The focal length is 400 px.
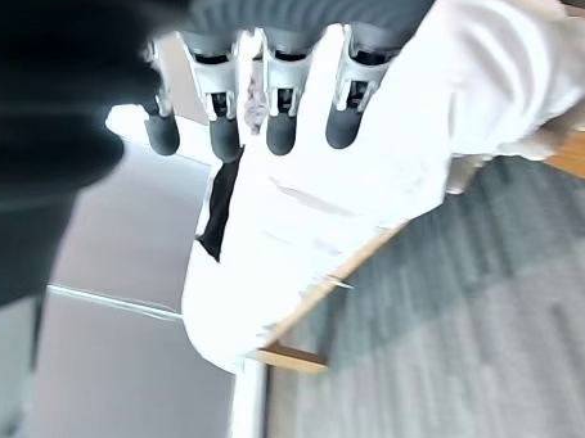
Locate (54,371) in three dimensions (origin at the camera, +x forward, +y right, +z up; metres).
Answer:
(1.284, -0.800, -0.517)

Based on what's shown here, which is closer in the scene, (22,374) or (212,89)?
(22,374)

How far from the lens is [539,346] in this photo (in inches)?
35.99

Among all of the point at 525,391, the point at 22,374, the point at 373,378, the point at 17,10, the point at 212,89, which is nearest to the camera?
the point at 17,10

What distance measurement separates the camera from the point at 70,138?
56 millimetres

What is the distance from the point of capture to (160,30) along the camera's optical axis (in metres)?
0.064

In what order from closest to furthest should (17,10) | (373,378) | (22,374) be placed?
(17,10) < (22,374) < (373,378)

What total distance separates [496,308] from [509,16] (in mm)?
728

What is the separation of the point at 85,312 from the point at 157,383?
14.54 inches

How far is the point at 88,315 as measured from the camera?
1.400 m

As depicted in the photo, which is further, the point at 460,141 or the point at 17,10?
the point at 460,141

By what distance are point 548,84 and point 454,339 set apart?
2.485 feet

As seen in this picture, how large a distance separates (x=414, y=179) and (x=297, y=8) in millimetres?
550

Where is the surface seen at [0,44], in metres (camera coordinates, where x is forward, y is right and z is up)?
(0.044, -0.035, 0.021)

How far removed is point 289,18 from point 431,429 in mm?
1182

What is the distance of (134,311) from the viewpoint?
1.487 m

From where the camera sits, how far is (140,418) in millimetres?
1378

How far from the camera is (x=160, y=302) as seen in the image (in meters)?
1.556

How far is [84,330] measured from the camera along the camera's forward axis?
1374 millimetres

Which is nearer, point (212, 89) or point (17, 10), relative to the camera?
point (17, 10)

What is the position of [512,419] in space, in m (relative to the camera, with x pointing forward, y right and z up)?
(0.921, 0.449, -0.416)

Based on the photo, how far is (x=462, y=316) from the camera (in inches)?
42.43

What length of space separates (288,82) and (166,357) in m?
1.536
